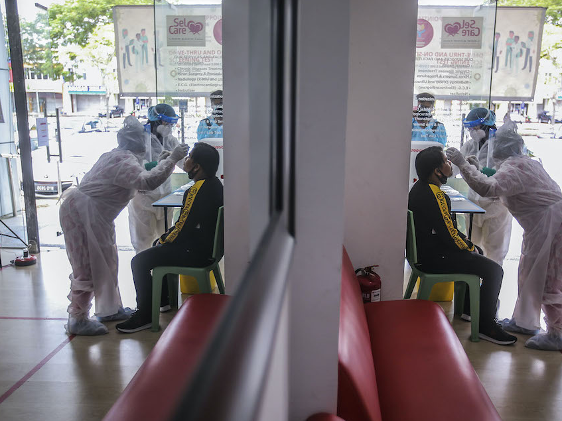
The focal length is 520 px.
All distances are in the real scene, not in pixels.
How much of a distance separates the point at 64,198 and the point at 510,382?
2.75m

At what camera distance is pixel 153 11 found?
5151 mm

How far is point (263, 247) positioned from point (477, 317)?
2.77m

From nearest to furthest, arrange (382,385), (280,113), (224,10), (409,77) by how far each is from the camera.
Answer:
(280,113), (382,385), (224,10), (409,77)

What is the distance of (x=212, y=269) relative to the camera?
3.09 meters

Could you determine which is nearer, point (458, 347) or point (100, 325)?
point (458, 347)

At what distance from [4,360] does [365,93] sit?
2.42 meters

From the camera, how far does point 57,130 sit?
188 inches

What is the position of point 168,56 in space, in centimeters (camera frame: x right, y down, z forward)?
(-106, -146, 497)

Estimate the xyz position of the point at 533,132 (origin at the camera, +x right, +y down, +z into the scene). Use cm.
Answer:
(390, -121, 794)

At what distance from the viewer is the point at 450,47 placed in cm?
493

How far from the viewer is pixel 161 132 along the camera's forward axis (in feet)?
11.6

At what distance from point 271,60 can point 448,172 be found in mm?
2597

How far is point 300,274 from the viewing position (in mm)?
1423

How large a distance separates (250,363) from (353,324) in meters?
1.43

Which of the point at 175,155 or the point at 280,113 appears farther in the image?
the point at 175,155

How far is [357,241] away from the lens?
326 cm

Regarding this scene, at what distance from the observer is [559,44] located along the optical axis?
25.8 feet

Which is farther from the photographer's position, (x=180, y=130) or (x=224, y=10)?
(x=180, y=130)

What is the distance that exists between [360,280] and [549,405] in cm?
114

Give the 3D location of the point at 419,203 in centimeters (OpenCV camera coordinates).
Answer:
(88, -5, 329)

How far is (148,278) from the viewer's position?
304 cm

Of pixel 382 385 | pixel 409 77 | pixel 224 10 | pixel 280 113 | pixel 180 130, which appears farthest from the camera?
pixel 180 130
